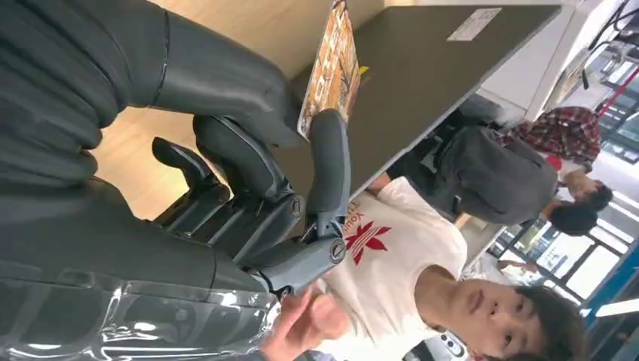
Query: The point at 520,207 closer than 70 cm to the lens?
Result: Nope
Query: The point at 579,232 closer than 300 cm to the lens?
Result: Yep
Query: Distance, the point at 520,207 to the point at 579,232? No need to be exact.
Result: 41 cm
